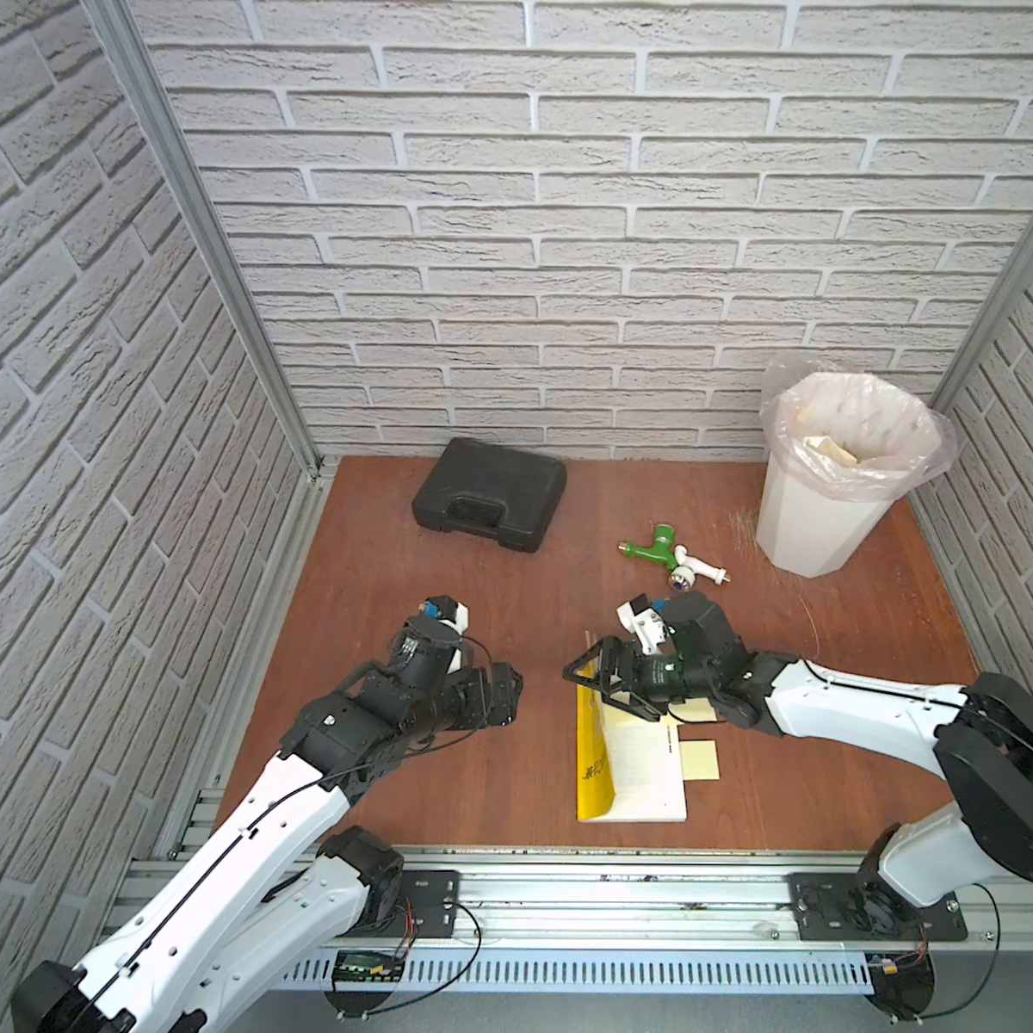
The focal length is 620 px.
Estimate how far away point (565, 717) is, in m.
0.900
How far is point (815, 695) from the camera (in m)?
0.586
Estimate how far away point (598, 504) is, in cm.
116.5
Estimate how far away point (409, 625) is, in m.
0.590
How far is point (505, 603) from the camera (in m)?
1.027
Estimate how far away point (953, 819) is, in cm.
54.0
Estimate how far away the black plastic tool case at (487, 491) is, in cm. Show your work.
Endpoints: (425, 473), (549, 509)
True size ≈ 24.3 cm
Size in the image = √((549 − 425)² + (509 − 473)²) = 129 px
Depth = focal length × true size / size in the image = 620 × 24.3 / 129 = 116.8 cm
